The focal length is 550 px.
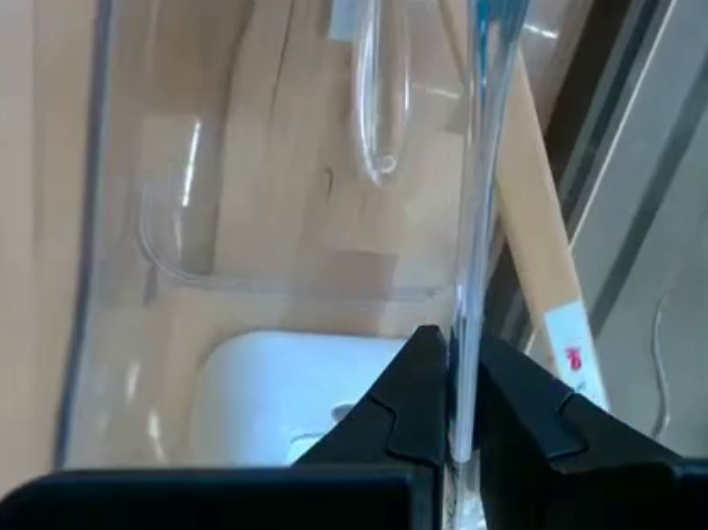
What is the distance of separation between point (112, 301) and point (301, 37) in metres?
0.11

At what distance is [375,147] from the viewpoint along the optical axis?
0.21 meters

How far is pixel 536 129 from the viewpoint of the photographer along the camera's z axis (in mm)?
145

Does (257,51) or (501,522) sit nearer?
(501,522)

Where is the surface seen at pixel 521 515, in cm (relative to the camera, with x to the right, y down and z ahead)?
(2.2, 3.2, 6.9)

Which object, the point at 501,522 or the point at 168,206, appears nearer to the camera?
the point at 501,522

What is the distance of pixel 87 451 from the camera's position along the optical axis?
23.3 centimetres

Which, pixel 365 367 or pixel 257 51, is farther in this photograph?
pixel 365 367

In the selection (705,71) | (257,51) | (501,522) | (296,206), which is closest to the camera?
(501,522)

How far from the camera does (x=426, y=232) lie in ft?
0.76

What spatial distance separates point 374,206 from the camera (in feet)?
0.72

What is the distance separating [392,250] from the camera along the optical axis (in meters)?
0.23

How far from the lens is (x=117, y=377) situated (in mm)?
222

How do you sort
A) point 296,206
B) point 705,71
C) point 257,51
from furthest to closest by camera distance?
point 705,71, point 296,206, point 257,51

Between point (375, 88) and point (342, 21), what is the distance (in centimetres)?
2.6

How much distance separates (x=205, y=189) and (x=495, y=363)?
0.457 feet

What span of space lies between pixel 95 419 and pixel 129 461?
2.7 cm

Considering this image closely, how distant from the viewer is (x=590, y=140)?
0.722 feet

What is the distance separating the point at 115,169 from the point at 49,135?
0.79 inches

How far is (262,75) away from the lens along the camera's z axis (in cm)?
18.4

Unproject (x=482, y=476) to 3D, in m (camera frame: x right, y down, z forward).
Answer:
(0.021, 0.034, 0.087)

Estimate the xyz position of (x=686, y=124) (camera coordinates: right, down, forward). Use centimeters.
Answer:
(90.4, -38.4, 139.9)

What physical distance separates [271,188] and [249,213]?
12 mm
